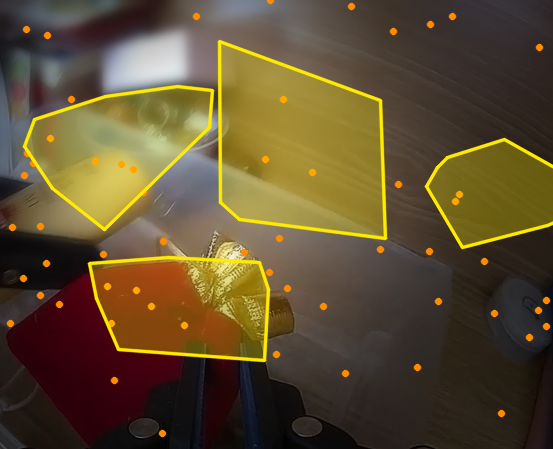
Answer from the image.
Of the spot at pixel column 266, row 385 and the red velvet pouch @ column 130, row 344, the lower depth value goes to the spot at pixel column 266, row 385.
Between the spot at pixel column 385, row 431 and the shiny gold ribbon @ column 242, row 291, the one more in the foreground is the shiny gold ribbon @ column 242, row 291.
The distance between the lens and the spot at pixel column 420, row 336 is 15.9 centimetres.
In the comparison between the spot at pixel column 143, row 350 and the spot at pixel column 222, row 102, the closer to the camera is the spot at pixel column 143, row 350.
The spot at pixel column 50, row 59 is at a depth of 20.7 centimetres.
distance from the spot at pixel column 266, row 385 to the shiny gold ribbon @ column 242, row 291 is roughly 3.7 centimetres
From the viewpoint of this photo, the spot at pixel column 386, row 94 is 24.9 centimetres away.
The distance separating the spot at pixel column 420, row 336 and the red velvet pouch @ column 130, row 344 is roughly 12.2 centimetres.
